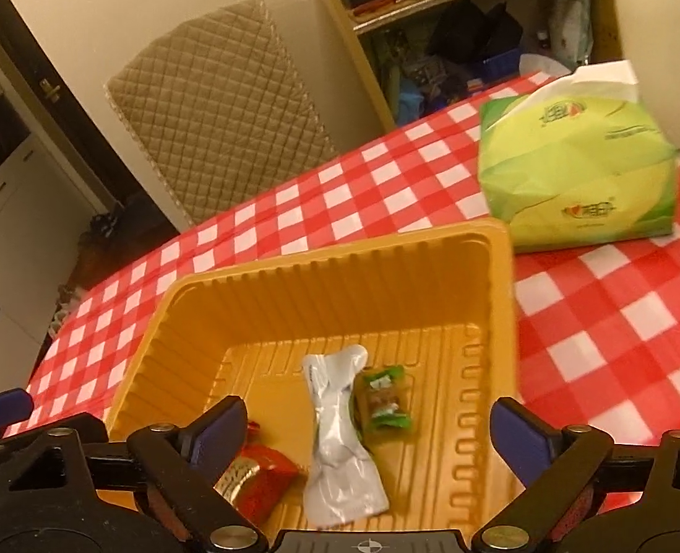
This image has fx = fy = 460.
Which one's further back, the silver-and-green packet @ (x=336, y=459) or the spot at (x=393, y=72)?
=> the spot at (x=393, y=72)
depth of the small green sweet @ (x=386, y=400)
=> around 26.9 cm
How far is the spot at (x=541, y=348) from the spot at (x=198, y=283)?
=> around 25.9 cm
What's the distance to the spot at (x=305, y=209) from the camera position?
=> around 48.5 cm
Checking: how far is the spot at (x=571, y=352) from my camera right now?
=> around 24.9 cm
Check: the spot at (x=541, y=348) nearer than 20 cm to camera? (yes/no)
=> no
